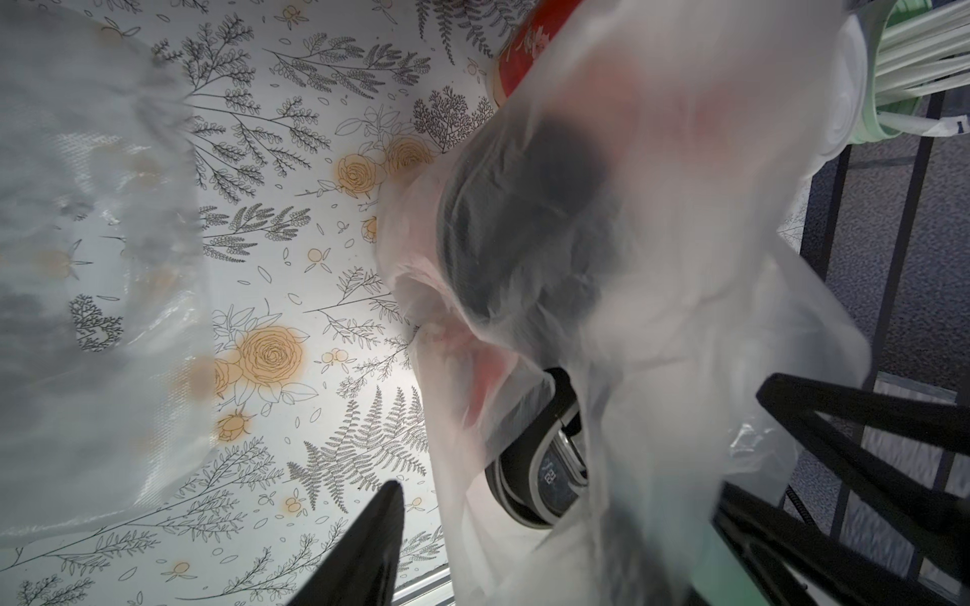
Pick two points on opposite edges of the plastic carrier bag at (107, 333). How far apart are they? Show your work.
Actual span ≈ 29.0 cm
Edge pixels: (107, 29), (107, 523)
Span in pixels = 523 - 29 = 494 px
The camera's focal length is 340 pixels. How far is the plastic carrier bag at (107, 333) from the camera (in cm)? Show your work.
Depth = focal length * actual span / span in pixels = 340 * 29.0 / 494 = 20.0 cm
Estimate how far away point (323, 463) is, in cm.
28.7
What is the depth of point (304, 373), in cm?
26.8
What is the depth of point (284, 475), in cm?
27.6
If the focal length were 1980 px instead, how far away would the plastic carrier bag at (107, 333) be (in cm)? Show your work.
Depth = focal length * actual span / span in pixels = 1980 * 29.0 / 494 = 116.2 cm
